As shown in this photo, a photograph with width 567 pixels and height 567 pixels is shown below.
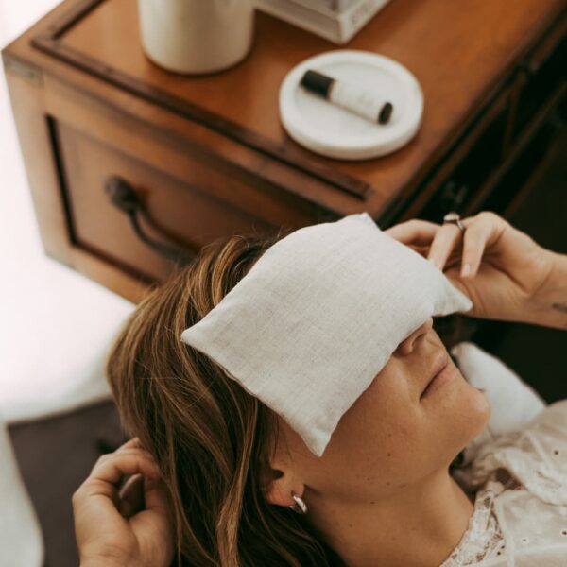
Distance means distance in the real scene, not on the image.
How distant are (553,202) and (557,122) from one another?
217 mm

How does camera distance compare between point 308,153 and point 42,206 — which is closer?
point 308,153

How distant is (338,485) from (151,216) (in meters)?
0.47

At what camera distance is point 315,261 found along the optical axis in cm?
76

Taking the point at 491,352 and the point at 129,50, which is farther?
the point at 491,352

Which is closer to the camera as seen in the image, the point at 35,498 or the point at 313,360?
the point at 313,360

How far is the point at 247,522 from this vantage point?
0.88 m

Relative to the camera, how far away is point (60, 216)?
1.24 m

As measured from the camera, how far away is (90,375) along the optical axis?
56.9 inches

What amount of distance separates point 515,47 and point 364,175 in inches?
10.9

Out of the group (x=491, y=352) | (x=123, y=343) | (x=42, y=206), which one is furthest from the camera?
(x=491, y=352)

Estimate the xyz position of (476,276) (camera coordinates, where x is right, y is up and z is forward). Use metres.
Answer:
(0.21, 0.01, 1.03)

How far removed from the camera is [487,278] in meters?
1.03

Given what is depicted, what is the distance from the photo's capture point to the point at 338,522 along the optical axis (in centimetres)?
88

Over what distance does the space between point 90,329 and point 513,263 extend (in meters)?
0.70

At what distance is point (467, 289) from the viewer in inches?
40.2

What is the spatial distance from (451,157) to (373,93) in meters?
0.13

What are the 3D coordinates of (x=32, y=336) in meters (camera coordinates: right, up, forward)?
(-0.38, -0.08, 1.41)

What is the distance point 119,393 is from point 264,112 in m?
0.35

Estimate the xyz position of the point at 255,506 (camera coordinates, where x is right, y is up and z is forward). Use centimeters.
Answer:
(-3, -21, 87)

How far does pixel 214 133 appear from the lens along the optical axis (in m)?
1.00

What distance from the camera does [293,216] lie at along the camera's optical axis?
999mm

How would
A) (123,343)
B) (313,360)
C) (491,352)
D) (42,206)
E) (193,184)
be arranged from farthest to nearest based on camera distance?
(491,352), (42,206), (193,184), (123,343), (313,360)
